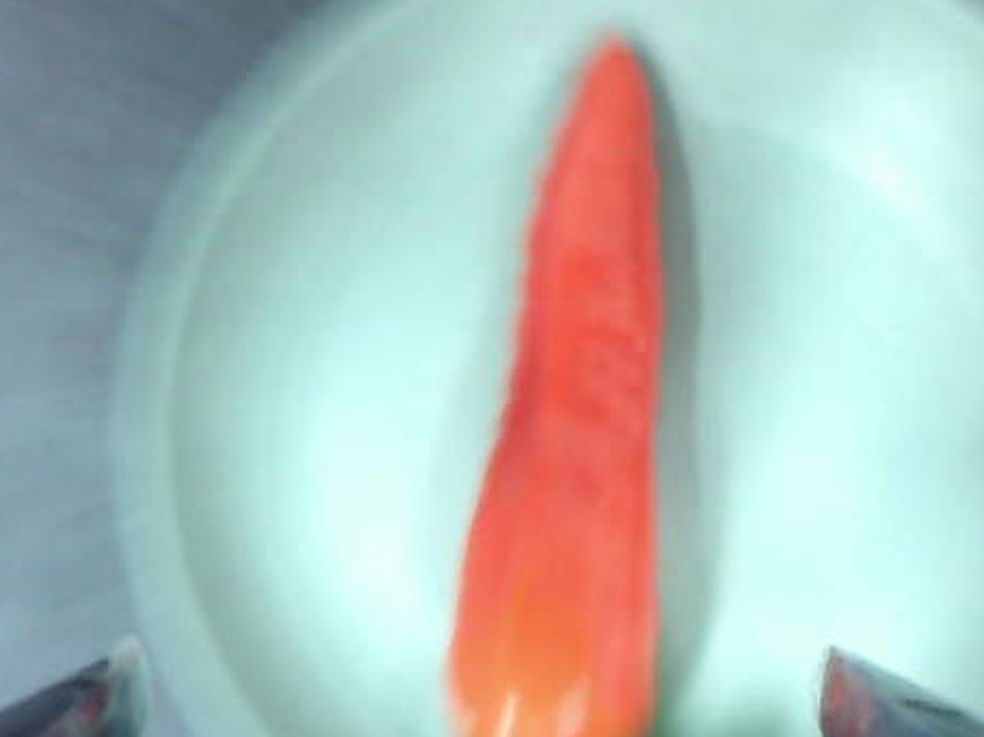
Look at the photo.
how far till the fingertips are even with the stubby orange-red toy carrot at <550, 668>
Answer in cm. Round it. Around 4 cm forward.
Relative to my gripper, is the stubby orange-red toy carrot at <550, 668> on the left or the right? Right, that's it.
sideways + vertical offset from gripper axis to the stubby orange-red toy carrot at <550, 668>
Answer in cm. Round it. The gripper should go 1 cm right and 2 cm down.
